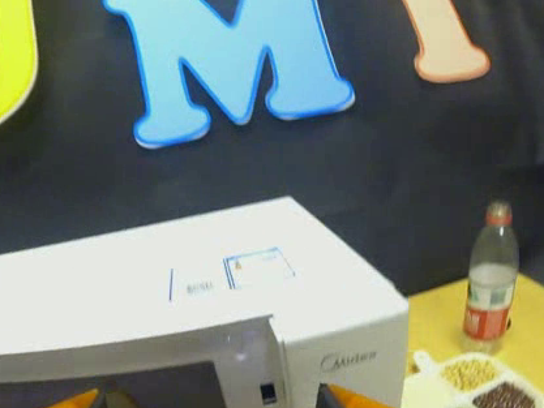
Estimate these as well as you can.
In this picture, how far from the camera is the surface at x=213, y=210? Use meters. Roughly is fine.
About 0.63 meters from the camera.

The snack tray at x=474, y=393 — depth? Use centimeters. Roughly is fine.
The depth is 41 centimeters.

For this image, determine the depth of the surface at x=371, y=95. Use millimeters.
That's 658 millimeters.

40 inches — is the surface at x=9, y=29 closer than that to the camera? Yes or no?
Yes

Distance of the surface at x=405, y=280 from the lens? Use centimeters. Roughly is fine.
I'd say 72 centimeters.

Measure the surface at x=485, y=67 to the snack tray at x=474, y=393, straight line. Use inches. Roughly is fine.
It comes to 25 inches.

